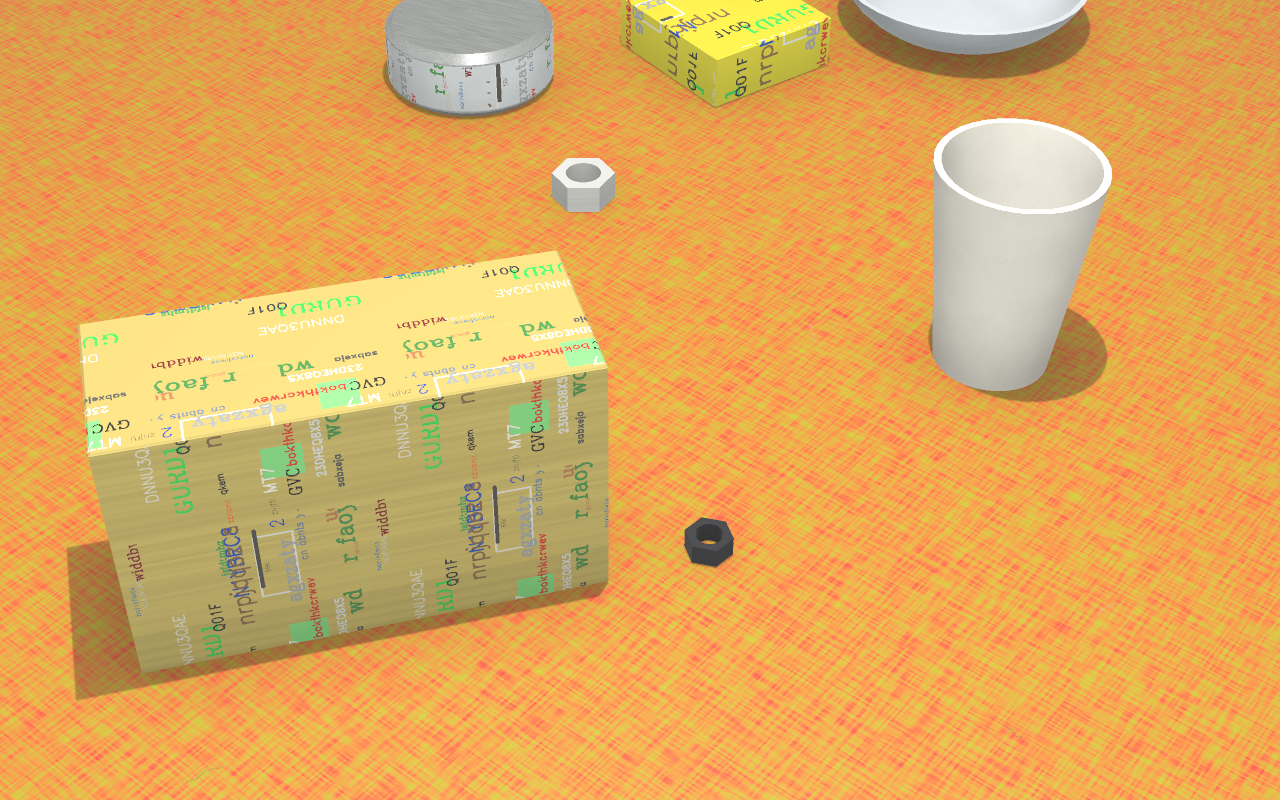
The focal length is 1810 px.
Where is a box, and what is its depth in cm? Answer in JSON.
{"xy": [727, 42], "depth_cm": 90.9}
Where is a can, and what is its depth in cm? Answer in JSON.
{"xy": [469, 54], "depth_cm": 88.3}
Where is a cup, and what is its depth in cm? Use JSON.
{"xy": [1008, 250], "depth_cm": 69.0}
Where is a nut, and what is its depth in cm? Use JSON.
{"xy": [583, 184], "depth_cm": 83.5}
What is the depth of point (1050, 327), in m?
0.726
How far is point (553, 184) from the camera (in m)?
0.845
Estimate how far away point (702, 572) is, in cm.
66.3
